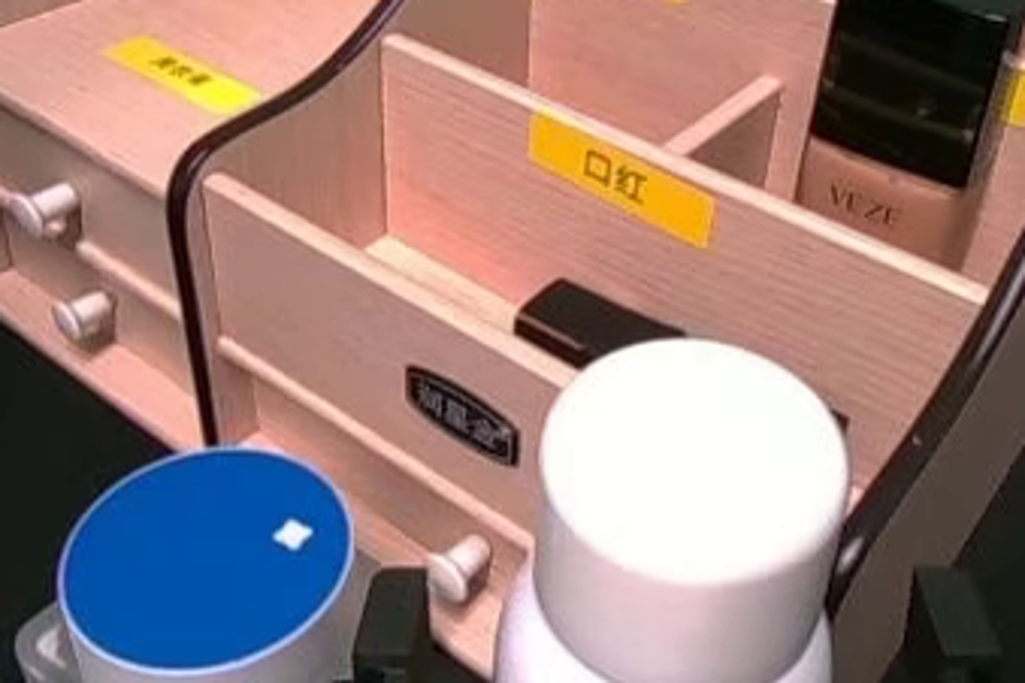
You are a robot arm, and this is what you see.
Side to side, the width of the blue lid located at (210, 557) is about 5.3 centimeters.
